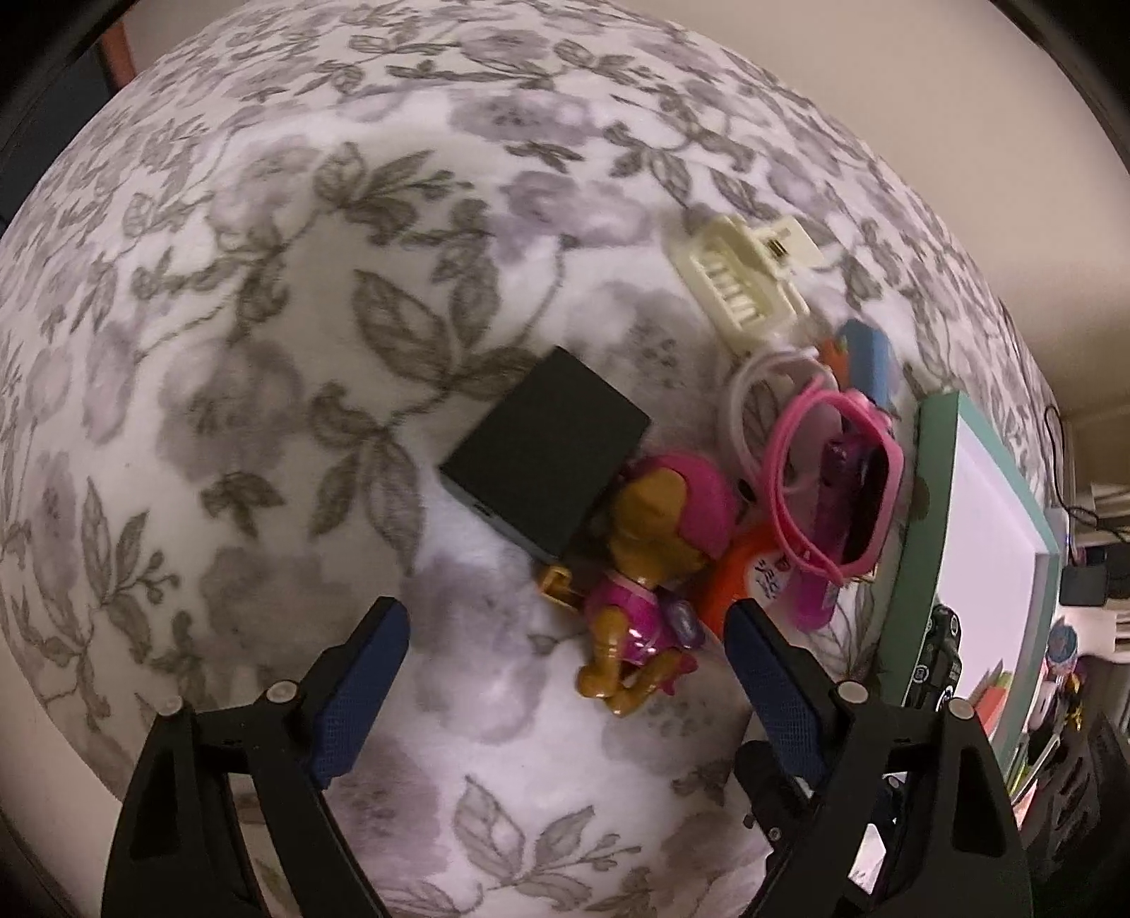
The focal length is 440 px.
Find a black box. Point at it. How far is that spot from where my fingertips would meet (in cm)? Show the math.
Where the fingertips would meet: at (562, 598), depth ≈ 13.1 cm
Black box: at (548, 452), depth ≈ 11.5 cm
Forward = object depth - fingertip depth = 11.5 - 13.1 = -1.6 cm
Right of the fingertips ≈ -0.4 cm
Down from the fingertips ≈ -4.4 cm
Straight-line distance = sqrt(forward^2 + right^2 + down^2) = sqrt((-1.6)^2 + (-0.4)^2 + (-4.4)^2) = 4.7 cm
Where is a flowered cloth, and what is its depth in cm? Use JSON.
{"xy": [282, 283], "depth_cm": 13.0}
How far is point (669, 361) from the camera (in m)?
0.156
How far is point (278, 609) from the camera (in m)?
0.118
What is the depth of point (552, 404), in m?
0.118
